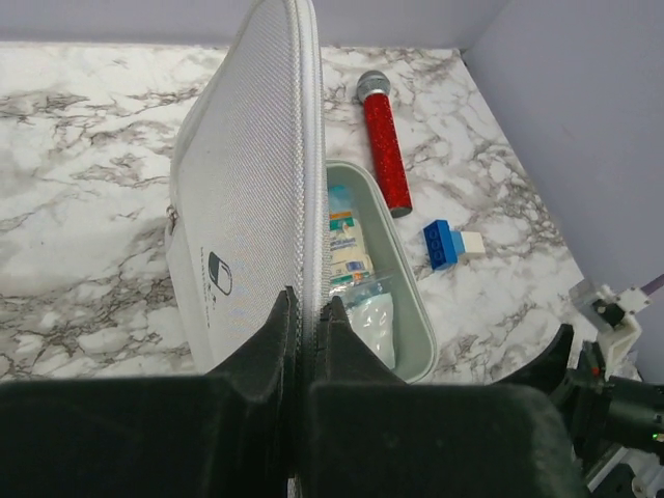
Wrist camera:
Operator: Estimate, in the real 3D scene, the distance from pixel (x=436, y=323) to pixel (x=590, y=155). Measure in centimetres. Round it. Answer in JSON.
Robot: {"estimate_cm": 43}
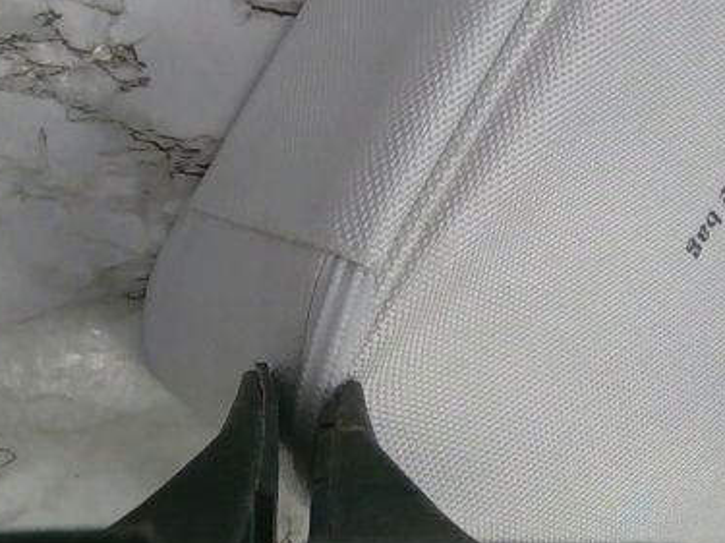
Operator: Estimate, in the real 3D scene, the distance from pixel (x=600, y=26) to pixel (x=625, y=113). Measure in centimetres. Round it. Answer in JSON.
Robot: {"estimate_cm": 2}
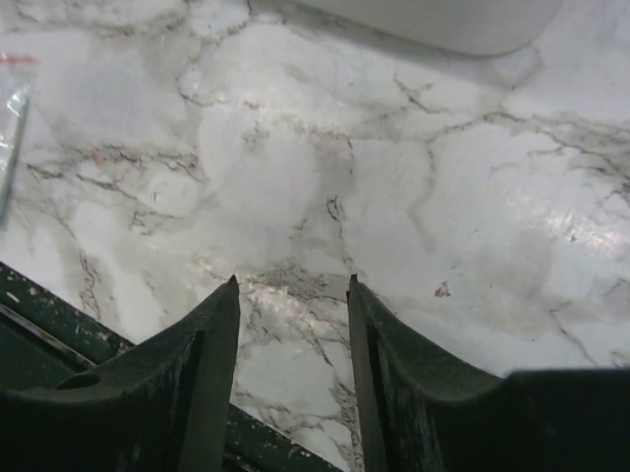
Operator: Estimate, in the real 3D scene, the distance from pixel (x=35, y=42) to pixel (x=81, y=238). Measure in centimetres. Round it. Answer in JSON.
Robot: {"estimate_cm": 13}
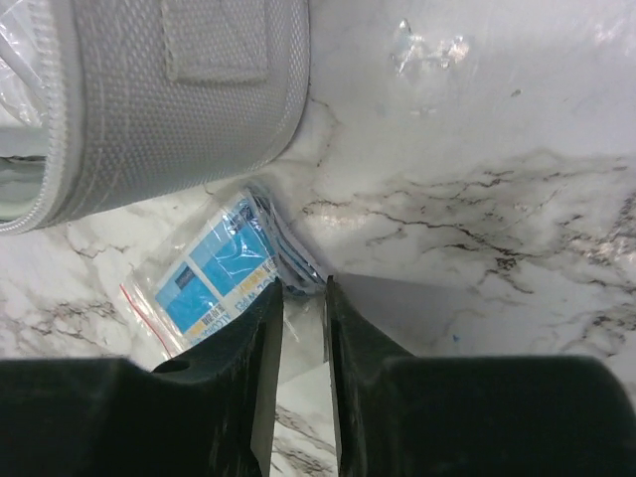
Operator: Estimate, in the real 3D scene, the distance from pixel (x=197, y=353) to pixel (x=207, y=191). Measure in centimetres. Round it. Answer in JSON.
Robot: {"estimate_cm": 10}
